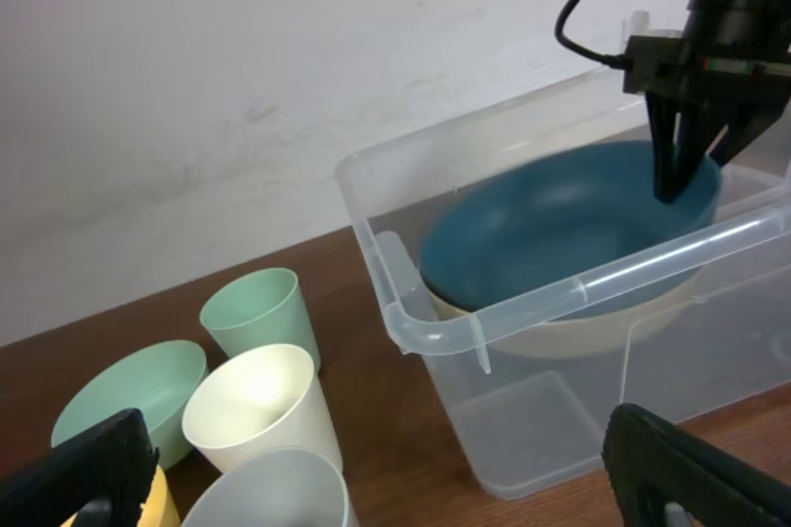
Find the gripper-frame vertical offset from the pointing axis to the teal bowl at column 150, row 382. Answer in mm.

The gripper should go 203 mm down.

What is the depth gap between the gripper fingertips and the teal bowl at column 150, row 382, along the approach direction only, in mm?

255 mm from the fingertips.

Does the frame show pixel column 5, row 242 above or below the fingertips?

In the frame, pixel column 5, row 242 is above the fingertips.

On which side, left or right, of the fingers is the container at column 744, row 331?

Right for the container at column 744, row 331.

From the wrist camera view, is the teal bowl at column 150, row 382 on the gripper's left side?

yes

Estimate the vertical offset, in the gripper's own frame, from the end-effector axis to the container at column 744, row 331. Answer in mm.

Move 59 mm down.

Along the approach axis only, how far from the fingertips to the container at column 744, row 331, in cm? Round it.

12 cm ahead.

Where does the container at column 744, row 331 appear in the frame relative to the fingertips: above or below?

In the frame, the container at column 744, row 331 is above the fingertips.

